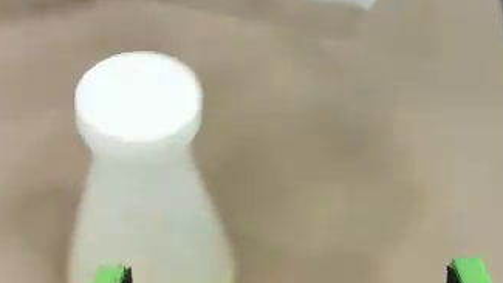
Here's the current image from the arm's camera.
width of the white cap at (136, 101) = 5 cm
